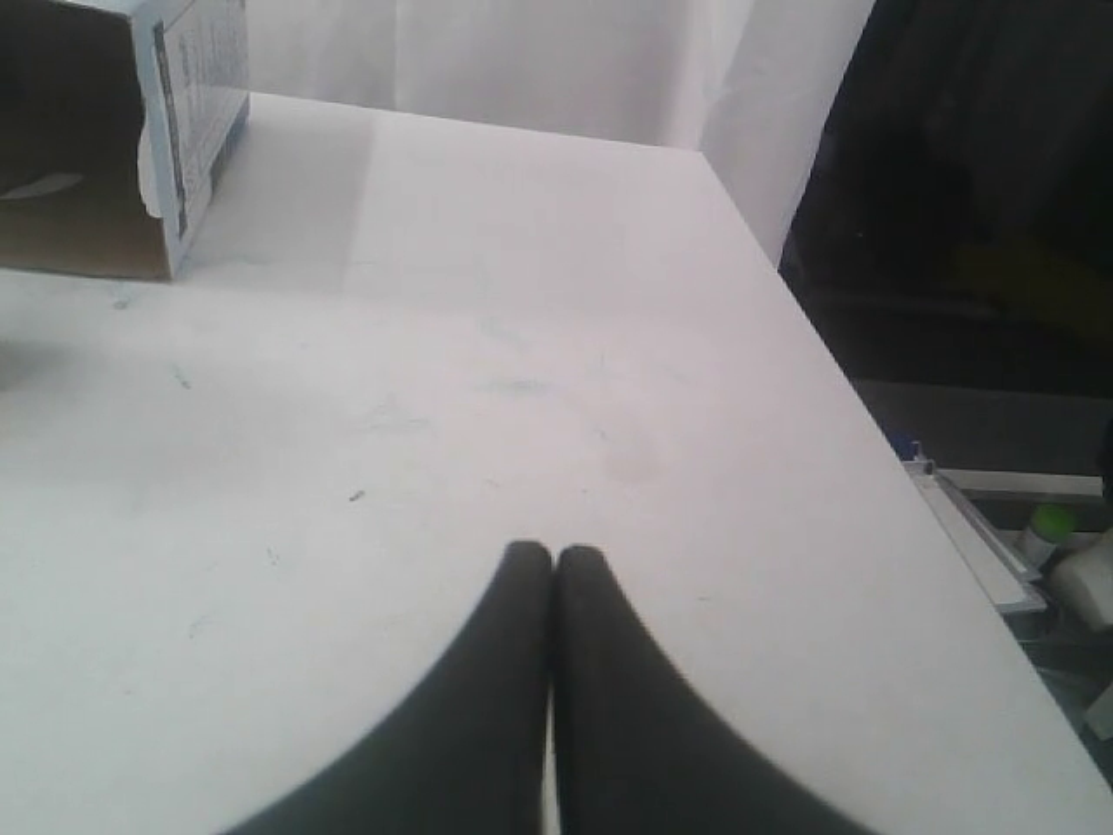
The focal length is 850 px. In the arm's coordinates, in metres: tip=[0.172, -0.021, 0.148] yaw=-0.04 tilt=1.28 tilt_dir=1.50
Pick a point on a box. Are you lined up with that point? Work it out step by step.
Box: pixel (174, 124)
Spot straight below the gripper: below the image
Gap right in the image ≈ -0.176 m
Gap up in the image ≈ 0.338 m
Image right, in the arm's axes = (cos(yaw), sin(yaw)) = (cos(-0.04), sin(-0.04)) = (0.999, -0.040)
Image up, in the arm's axes = (-sin(yaw), cos(yaw)) = (0.040, 0.999)
Move = gap right · image right + gap up · image up = -0.176 · (0.999, -0.040) + 0.338 · (0.040, 0.999) = (-0.162, 0.345) m
Target = tip + move = (0.172, -0.021) + (-0.162, 0.345) = (0.010, 0.324) m
Length of the move = √((-0.162)² + 0.345²) = 0.381 m
Lined up (within 0.02 m)? 0.381 ≥ 0.02, so no
